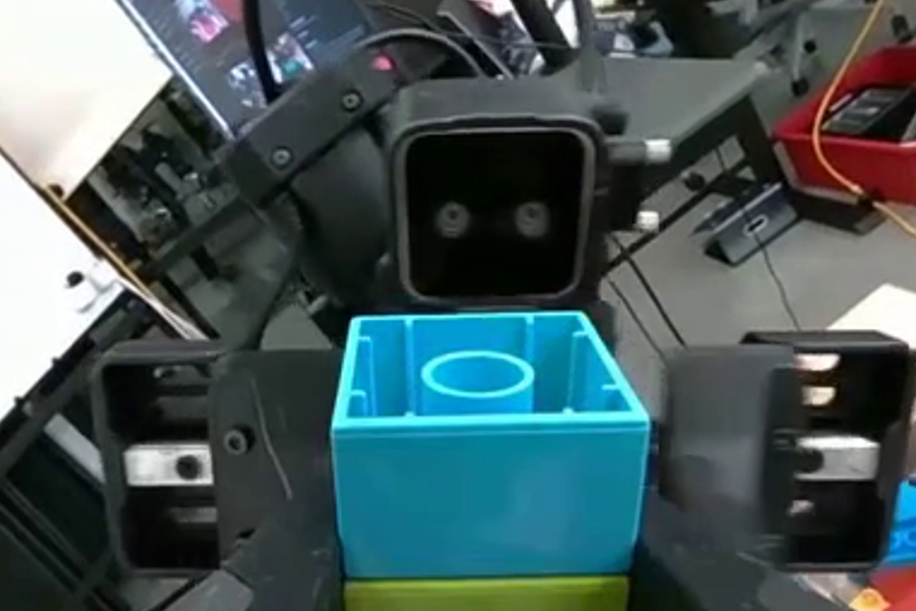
> Could you tell me the width of the blue block near column 489, row 424?
About 0.033 meters.
> i need the depth for the blue block near column 489, row 424
About 0.079 meters.
